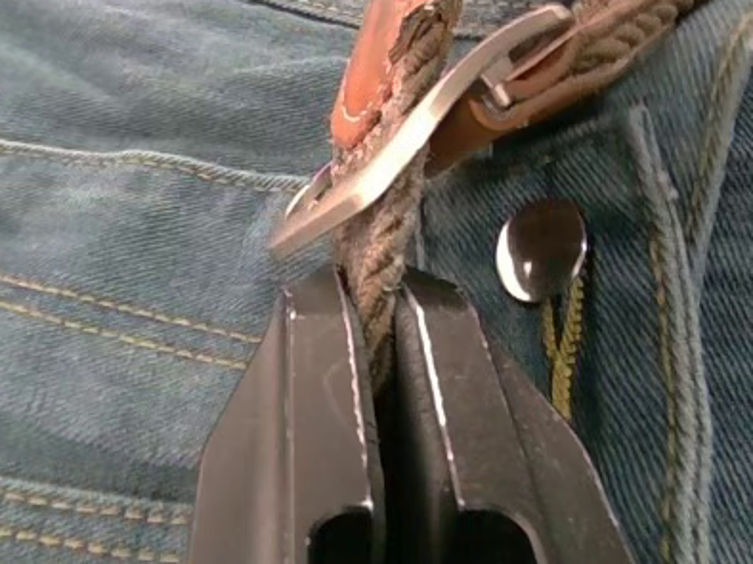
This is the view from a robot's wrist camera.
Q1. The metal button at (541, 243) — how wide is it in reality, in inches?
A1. 0.5 inches.

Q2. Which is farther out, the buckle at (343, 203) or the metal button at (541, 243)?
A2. The metal button.

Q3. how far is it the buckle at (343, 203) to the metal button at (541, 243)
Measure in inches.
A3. 1.5 inches.

